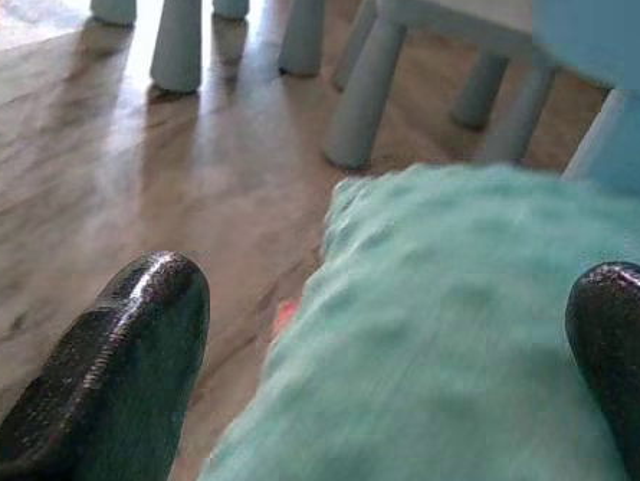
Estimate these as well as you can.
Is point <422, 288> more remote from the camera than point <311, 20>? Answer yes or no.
No
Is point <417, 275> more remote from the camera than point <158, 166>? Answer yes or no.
No
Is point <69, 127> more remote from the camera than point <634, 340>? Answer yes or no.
Yes
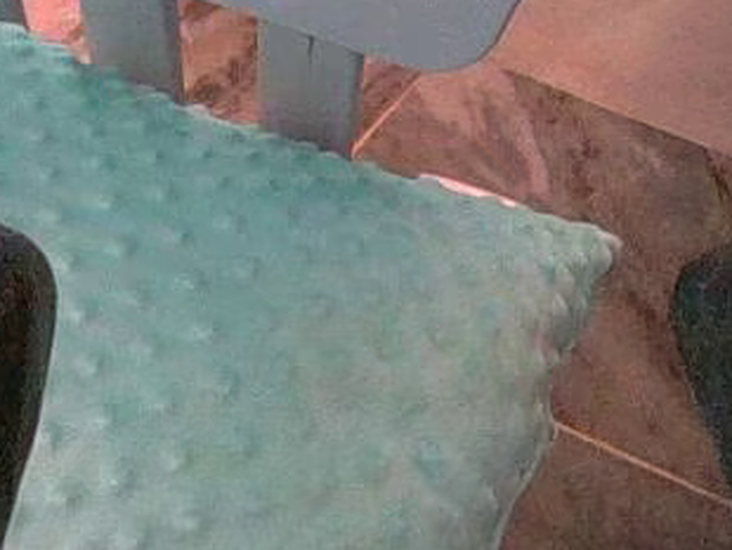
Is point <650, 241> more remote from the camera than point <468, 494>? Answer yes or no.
Yes
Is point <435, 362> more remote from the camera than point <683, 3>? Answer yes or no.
No
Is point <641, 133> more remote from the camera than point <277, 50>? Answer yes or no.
Yes
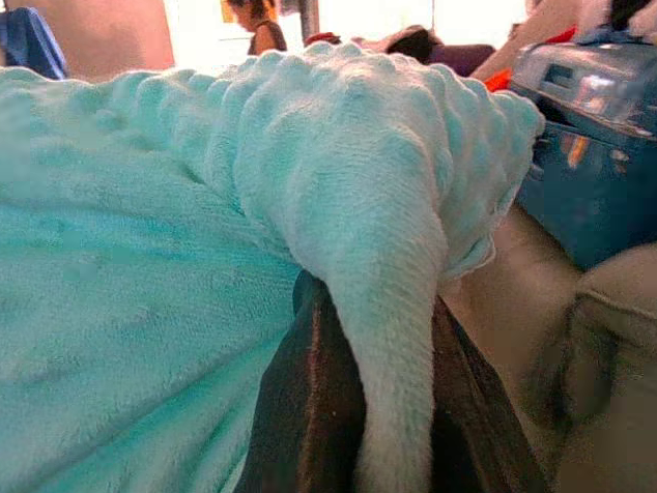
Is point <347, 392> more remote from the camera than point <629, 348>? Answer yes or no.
No
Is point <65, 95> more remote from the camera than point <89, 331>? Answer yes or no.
Yes
